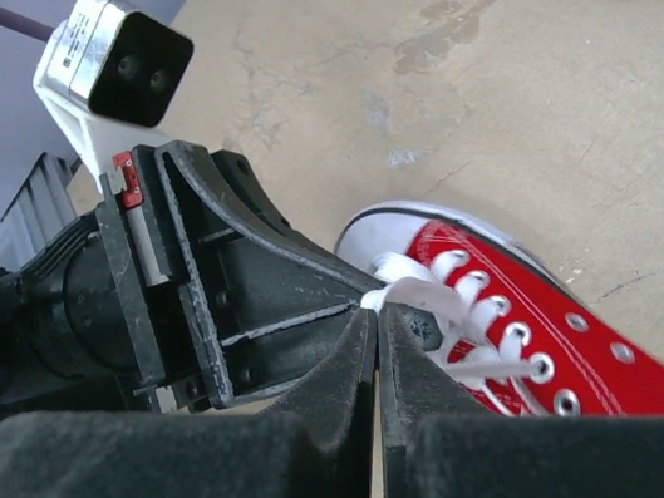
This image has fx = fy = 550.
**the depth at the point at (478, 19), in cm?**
That's 31.0 centimetres.

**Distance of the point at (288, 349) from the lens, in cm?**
The depth is 20.6 centimetres.

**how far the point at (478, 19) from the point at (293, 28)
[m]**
Just about 0.160 metres.

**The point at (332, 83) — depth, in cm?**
It's roughly 37.4 centimetres from the lens.

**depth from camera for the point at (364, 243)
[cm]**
30.3 centimetres from the camera.

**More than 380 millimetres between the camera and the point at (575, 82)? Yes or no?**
no

